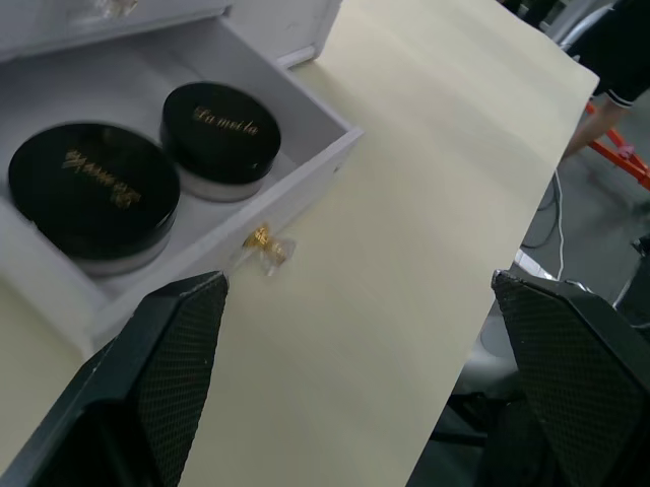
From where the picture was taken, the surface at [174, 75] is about 8.1 inches away.
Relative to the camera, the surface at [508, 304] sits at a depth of 3.7 inches.
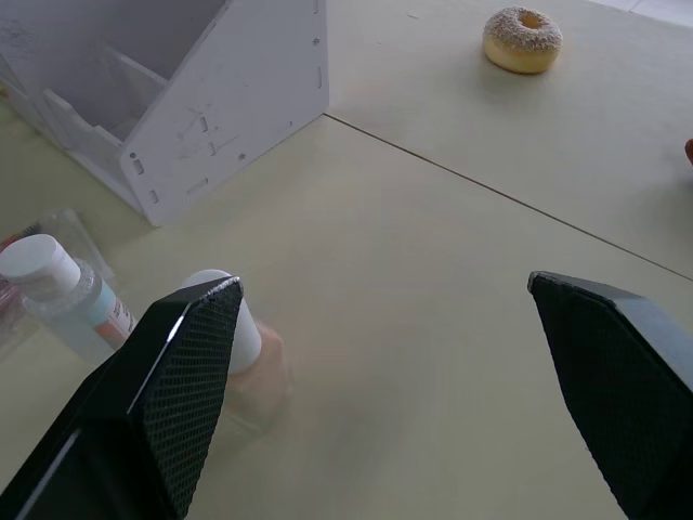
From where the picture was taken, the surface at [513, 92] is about 16.2 inches away.
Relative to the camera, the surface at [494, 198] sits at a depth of 12.9 inches.
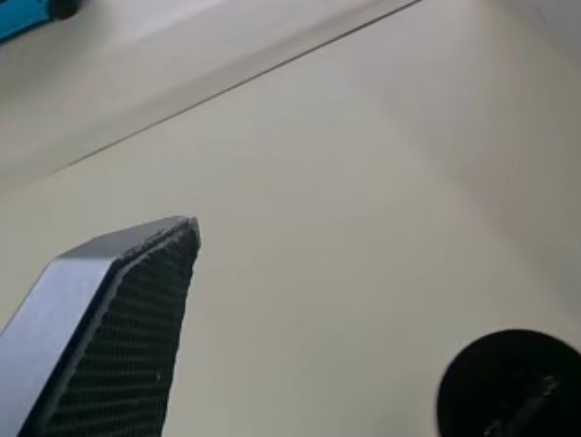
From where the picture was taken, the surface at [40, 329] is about 2.8 inches away.
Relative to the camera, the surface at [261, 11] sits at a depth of 14.2 inches.
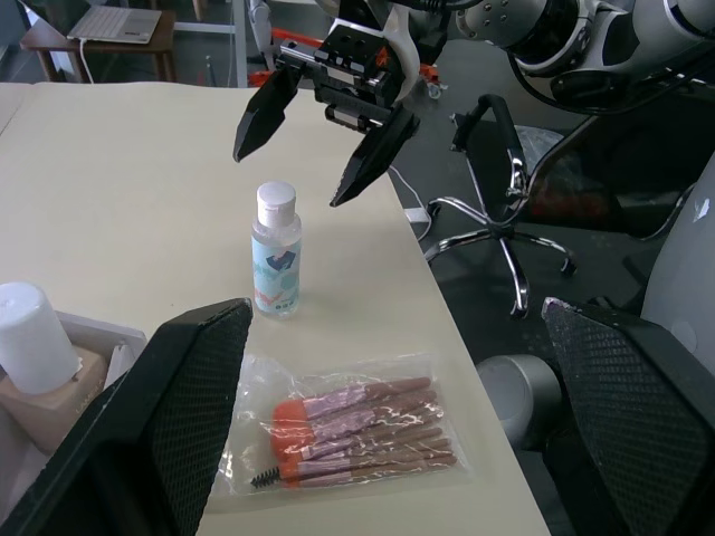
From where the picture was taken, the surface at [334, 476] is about 9.7 inches away.
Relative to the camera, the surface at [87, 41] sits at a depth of 49.3 inches.
